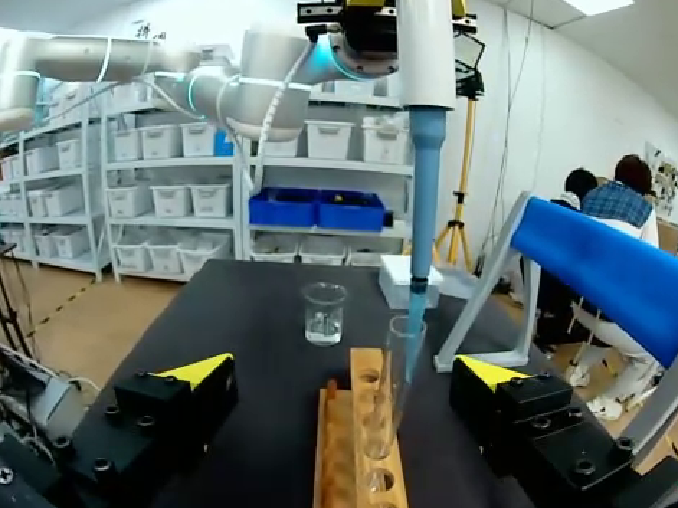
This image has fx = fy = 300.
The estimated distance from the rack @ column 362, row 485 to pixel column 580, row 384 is 1804 mm.
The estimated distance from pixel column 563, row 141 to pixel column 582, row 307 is 2177 mm.
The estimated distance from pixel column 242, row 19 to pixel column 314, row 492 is 2803 mm.
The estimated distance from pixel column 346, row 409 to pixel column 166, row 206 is 2066 mm.
